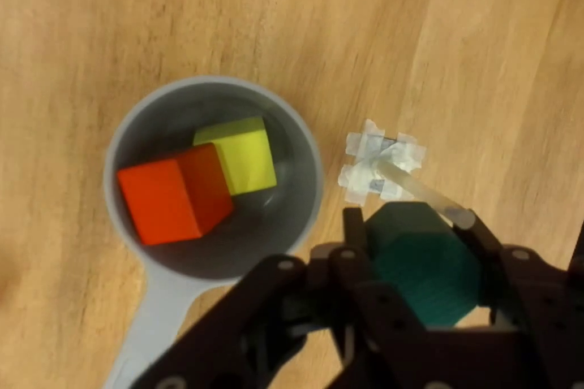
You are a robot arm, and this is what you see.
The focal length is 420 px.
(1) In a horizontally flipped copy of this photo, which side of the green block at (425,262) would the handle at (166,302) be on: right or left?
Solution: right
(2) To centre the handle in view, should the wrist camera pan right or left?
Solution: left
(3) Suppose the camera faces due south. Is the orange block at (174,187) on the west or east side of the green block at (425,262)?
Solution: east
